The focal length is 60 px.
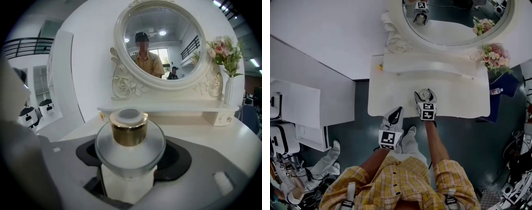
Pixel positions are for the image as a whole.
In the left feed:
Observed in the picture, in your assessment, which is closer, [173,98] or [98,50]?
[173,98]

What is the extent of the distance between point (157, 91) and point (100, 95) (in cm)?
41.8

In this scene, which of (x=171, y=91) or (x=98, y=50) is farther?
(x=98, y=50)

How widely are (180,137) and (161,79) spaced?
248 millimetres

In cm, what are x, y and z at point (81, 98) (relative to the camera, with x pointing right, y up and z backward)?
(-57.5, 6.2, -59.6)

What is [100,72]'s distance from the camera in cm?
40.2

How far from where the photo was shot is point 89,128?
0.270m

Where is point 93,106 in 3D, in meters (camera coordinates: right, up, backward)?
(-0.373, -0.024, -0.548)

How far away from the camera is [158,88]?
0.908 feet

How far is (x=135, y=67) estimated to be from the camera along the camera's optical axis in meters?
0.272

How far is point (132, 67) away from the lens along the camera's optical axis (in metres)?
0.276

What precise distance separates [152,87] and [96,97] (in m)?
0.466

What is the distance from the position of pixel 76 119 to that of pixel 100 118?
595mm

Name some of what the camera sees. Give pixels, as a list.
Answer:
- container (129,143)

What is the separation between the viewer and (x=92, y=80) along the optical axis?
449 millimetres

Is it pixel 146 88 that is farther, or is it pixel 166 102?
pixel 146 88

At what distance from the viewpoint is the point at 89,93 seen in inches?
20.33

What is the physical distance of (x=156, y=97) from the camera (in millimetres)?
295
